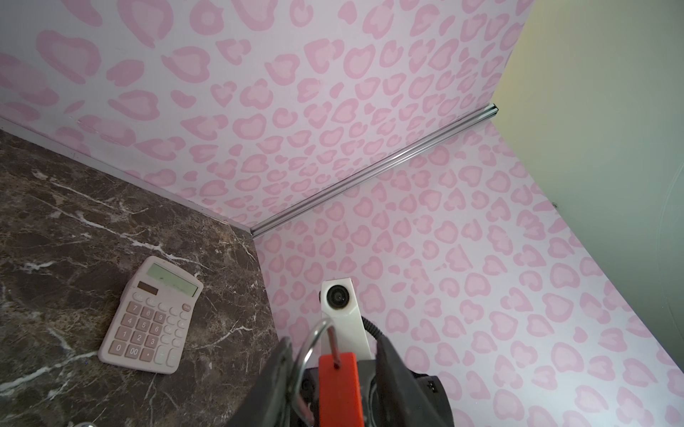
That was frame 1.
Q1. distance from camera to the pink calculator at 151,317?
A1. About 37.2 cm

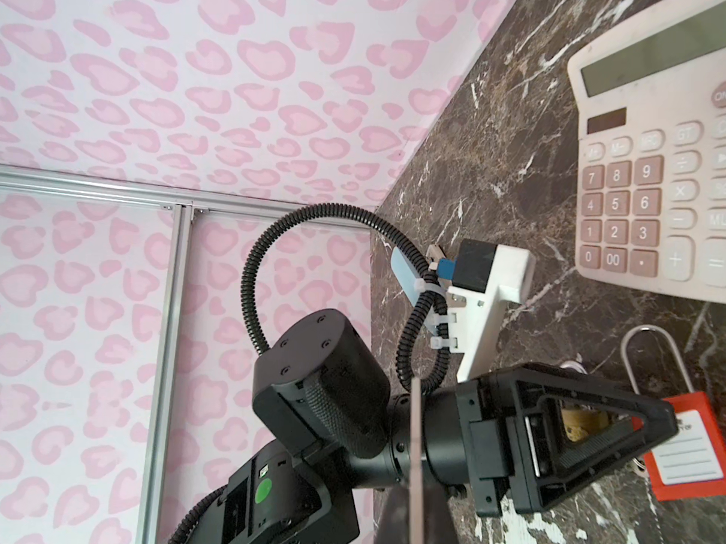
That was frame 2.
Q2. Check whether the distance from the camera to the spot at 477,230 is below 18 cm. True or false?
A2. False

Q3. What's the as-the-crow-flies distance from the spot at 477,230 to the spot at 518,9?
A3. About 21.6 cm

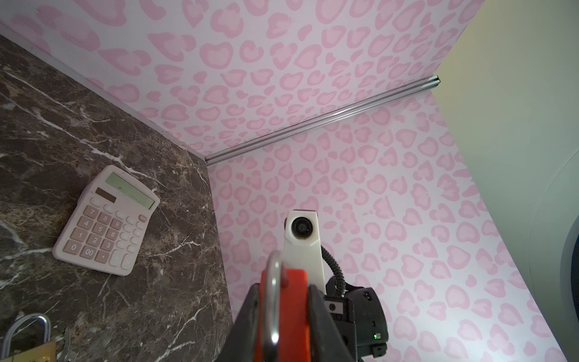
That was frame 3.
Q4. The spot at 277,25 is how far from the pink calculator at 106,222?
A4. About 47.5 cm

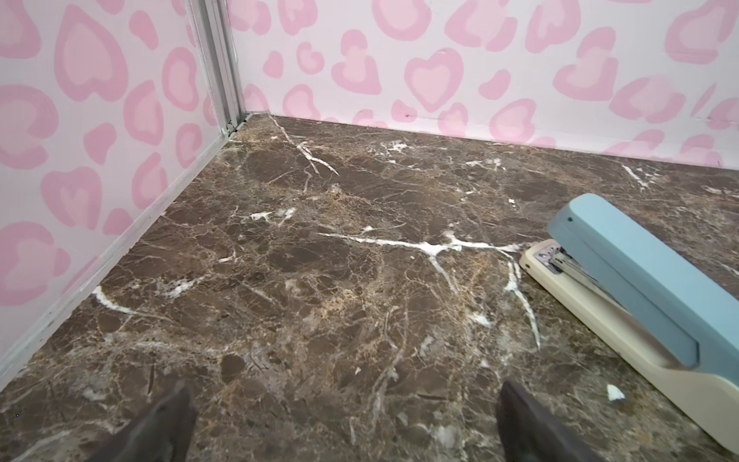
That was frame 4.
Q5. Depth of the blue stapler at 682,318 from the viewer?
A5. About 19.3 cm

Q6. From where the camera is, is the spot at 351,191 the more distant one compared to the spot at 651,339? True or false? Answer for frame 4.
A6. True

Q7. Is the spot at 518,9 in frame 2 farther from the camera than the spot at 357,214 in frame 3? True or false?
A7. False

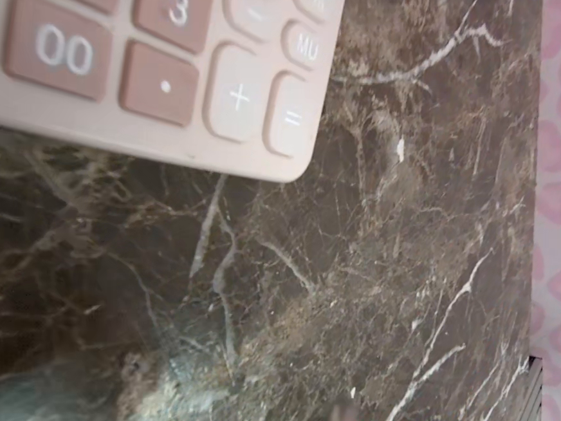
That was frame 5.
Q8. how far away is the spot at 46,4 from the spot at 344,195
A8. About 12.6 cm

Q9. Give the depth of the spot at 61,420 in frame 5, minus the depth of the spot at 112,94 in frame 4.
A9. -17.1 cm

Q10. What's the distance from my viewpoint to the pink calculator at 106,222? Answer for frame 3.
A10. About 32.8 cm

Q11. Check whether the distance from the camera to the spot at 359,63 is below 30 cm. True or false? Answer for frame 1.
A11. False

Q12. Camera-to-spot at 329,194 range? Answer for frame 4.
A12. About 32.4 cm

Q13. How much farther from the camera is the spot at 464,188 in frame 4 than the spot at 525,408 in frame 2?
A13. 14.9 cm

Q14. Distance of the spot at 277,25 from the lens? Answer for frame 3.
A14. About 43.1 cm

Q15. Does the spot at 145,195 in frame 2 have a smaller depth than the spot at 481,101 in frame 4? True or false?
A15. False

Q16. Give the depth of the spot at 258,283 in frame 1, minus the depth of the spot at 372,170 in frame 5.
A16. 55.8 cm

